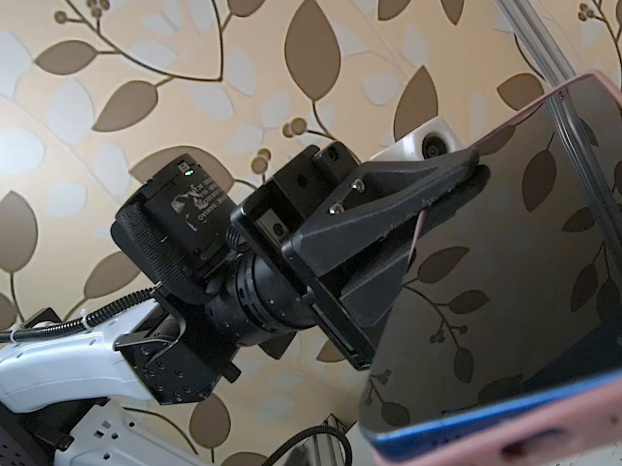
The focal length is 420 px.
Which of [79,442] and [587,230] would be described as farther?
[79,442]

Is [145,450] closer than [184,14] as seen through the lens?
Yes

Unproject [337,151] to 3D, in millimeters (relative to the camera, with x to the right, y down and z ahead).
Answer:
(16, -40, 221)

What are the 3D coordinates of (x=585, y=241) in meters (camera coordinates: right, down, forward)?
(0.054, 0.001, 0.074)

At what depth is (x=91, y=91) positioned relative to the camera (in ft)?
2.289

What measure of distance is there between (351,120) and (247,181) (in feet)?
0.675

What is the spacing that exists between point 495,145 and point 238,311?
0.558 ft

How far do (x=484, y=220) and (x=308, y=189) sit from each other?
0.110 meters

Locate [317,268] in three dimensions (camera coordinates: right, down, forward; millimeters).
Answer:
(5, 14, 183)

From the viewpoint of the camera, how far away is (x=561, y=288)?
0.070 meters

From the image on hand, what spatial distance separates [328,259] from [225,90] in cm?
59.6

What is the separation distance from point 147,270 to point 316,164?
0.136 metres

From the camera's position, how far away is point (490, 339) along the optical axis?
2.91 inches

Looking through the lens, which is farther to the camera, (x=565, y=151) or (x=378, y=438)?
(x=565, y=151)

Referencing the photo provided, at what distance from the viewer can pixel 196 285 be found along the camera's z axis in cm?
26.9

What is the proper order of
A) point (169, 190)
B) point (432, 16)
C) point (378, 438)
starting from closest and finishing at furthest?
point (378, 438)
point (169, 190)
point (432, 16)

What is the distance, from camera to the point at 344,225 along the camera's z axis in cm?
17.3

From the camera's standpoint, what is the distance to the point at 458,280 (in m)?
0.099

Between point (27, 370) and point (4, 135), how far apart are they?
461 millimetres

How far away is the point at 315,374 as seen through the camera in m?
0.780

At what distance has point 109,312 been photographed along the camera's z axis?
1.140ft

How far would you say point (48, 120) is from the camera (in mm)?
698

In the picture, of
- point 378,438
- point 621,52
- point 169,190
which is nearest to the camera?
point 378,438
